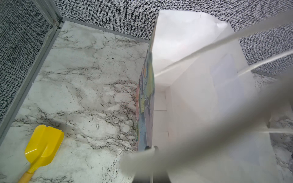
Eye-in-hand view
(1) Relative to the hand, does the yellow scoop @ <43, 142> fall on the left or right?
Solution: left
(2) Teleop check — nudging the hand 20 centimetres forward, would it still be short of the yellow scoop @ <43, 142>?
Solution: nope
